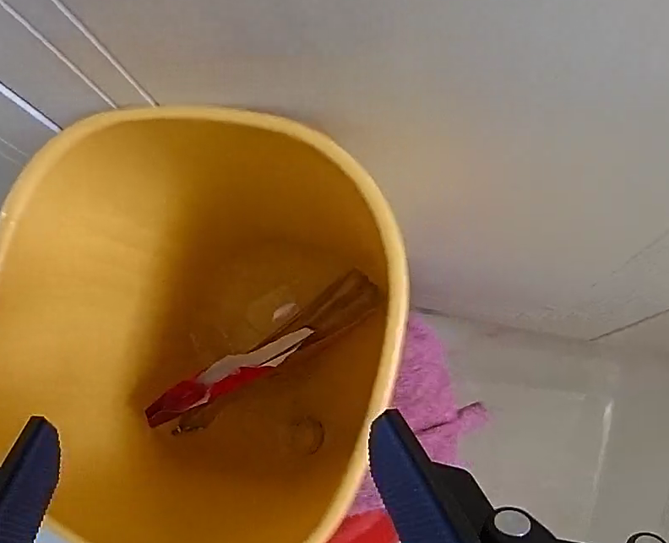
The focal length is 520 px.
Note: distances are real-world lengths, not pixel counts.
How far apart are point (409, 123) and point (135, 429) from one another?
27.7 cm

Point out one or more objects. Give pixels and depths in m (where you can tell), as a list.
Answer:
- pink cloth (426, 386): 0.419 m
- brown wrapper (338, 301): 0.395 m
- clear plastic bottle (300, 437)
- red wrapper (220, 386): 0.337 m

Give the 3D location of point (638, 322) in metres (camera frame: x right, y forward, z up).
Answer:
(0.304, 0.449, -0.045)

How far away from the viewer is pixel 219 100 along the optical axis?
0.700 feet

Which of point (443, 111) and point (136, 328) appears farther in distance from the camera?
point (136, 328)

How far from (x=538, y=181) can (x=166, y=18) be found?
0.173 m

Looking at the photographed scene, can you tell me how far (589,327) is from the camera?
0.518 meters

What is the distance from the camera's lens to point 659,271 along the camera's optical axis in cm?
29.9

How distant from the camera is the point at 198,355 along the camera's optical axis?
0.403 meters

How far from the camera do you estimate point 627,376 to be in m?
0.607

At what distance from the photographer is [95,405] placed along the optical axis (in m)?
0.317

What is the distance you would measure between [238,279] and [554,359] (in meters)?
0.432

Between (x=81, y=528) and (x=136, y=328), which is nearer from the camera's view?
(x=81, y=528)

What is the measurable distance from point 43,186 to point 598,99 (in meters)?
0.266

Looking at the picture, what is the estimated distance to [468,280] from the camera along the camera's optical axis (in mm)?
442

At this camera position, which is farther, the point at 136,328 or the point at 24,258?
the point at 136,328

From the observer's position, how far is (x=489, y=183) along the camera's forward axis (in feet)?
0.795

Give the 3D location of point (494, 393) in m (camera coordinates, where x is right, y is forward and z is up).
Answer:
(0.207, 0.626, -0.149)
